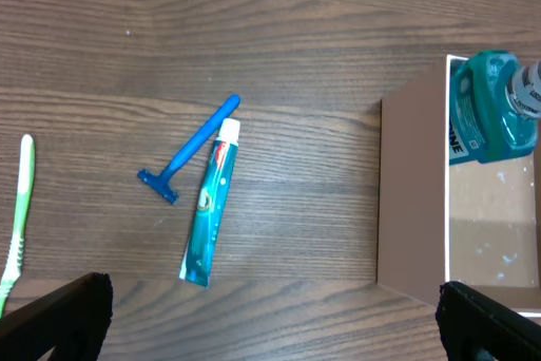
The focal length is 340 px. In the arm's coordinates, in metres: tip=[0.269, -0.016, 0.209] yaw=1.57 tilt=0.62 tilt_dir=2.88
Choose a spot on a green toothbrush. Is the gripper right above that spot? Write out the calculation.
Green toothbrush: at (26, 159)
Spot straight below the gripper: (228, 243)
Offset right in the image ≈ -0.169 m
Offset up in the image ≈ 0.069 m
Image right, in the arm's axes = (cos(yaw), sin(yaw)) = (cos(1.57), sin(1.57)) = (0.001, 1.000)
Image up, in the arm's axes = (-sin(yaw), cos(yaw)) = (-1.000, 0.001)
Move = offset right × image right + offset up × image up = -0.169 × (0.001, 1.000) + 0.069 × (-1.000, 0.001) = (-0.069, -0.169) m
Goal = tip + move = (0.269, -0.016) + (-0.069, -0.169) = (0.200, -0.185) m
Distance to move = √((-0.069)² + (-0.169)²) = 0.183 m
Lined up (within 0.02 m)? 0.183 ≥ 0.02, so no
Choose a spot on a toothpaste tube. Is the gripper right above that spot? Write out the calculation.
Toothpaste tube: at (198, 257)
Spot straight below the gripper: (228, 243)
Offset right in the image ≈ -0.025 m
Offset up in the image ≈ -0.010 m
Image right, in the arm's axes = (cos(yaw), sin(yaw)) = (cos(1.57), sin(1.57)) = (0.001, 1.000)
Image up, in the arm's axes = (-sin(yaw), cos(yaw)) = (-1.000, 0.001)
Move = offset right × image right + offset up × image up = -0.025 × (0.001, 1.000) + (-0.010) × (-1.000, 0.001) = (0.010, -0.025) m
Goal = tip + move = (0.269, -0.016) + (0.010, -0.025) = (0.279, -0.041) m
Distance to move = √(0.010² + (-0.025)²) = 0.027 m
Lined up (within 0.02 m)? 0.027 ≥ 0.02, so no
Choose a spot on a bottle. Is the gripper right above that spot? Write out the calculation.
Bottle: at (507, 95)
Spot straight below the gripper: (228, 243)
Offset right in the image ≈ 0.162 m
Offset up in the image ≈ 0.098 m
Image right, in the arm's axes = (cos(yaw), sin(yaw)) = (cos(1.57), sin(1.57)) = (0.001, 1.000)
Image up, in the arm's axes = (-sin(yaw), cos(yaw)) = (-1.000, 0.001)
Move = offset right × image right + offset up × image up = 0.162 × (0.001, 1.000) + 0.098 × (-1.000, 0.001) = (-0.098, 0.162) m
Goal = tip + move = (0.269, -0.016) + (-0.098, 0.162) = (0.171, 0.146) m
Distance to move = √((-0.098)² + 0.162²) = 0.189 m
Lined up (within 0.02 m)? 0.189 ≥ 0.02, so no
